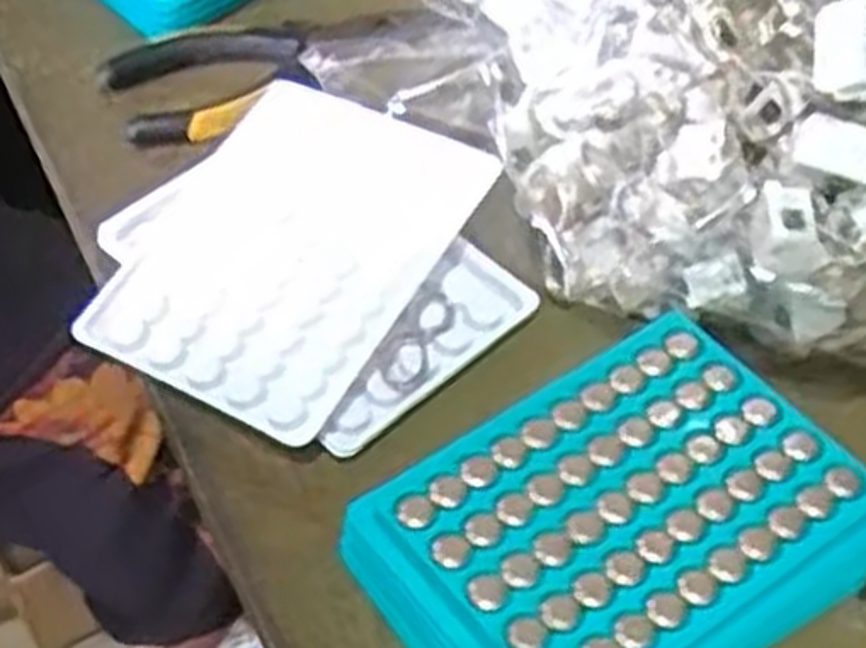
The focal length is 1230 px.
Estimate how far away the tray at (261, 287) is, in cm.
41.5
